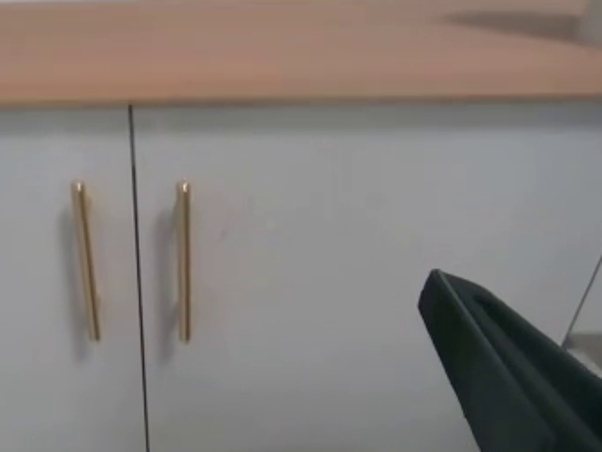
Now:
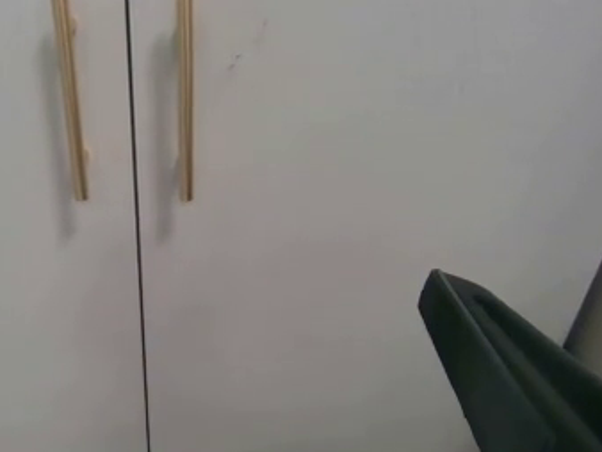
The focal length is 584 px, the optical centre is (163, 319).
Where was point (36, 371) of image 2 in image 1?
out of view
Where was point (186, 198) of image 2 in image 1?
[184, 338]
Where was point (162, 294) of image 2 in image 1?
[164, 404]
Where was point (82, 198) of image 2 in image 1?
[95, 337]
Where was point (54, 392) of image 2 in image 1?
out of view
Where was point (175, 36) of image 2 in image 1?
[174, 213]
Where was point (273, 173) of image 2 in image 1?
[260, 313]
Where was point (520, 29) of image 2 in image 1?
[470, 207]
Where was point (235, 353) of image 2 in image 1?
[228, 449]
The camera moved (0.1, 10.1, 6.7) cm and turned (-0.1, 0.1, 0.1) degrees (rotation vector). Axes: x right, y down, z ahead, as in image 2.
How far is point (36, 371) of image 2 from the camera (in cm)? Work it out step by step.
Same point in image 1: out of view, so can't triangulate
Estimated depth ≈ 54.1 cm
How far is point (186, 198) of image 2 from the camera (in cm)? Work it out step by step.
Same point in image 1: (184, 338)
Lens distortion: small
Without the rotation = (184, 338) rotated by (0.1, -0.1, -0.1) degrees = (183, 337)
Parallax in y = 337 − 198 = 139 px
Pixels from centre = 337 − 319 = 18 px
Depth = (focal length × move down − pixels from centre × move ahead) / parallax = (584 × 10.1 − 18 × 6.7) / 139 = (5898.4 − 120.6) / 139 = 5777.8 / 139 = 41.6 cm
